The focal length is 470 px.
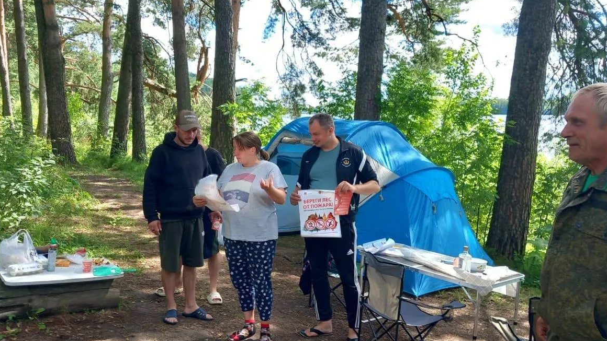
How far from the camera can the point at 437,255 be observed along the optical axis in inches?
170

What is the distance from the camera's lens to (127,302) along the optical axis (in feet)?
14.0

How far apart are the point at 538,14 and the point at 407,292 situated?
456 centimetres

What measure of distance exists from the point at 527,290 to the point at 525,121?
8.31 feet

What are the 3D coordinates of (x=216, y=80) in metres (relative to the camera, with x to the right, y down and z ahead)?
(-1.74, -1.81, 9.43)

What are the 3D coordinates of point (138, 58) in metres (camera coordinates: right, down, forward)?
(-4.74, -3.22, 13.49)

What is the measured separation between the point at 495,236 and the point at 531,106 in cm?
202

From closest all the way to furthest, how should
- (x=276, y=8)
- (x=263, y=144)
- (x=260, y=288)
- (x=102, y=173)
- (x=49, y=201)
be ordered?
(x=260, y=288)
(x=49, y=201)
(x=263, y=144)
(x=102, y=173)
(x=276, y=8)

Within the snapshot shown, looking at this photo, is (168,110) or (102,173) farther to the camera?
(168,110)

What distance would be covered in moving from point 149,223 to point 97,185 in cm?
714

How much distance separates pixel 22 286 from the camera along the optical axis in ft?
11.8

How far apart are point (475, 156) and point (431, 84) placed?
5.49 ft

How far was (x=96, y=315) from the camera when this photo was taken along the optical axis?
3883 millimetres

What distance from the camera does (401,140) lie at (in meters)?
6.26

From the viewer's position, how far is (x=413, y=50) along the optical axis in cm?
1259

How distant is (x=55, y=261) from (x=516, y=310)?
154 inches

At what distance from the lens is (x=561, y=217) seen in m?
1.76

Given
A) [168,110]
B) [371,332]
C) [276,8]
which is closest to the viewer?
[371,332]

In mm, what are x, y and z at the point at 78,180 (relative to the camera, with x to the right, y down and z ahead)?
(-4853, 226, 10065)

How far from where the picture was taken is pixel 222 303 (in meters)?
4.51

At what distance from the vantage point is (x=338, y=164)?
11.9ft

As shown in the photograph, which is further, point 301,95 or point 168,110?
point 168,110

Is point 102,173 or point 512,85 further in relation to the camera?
point 102,173
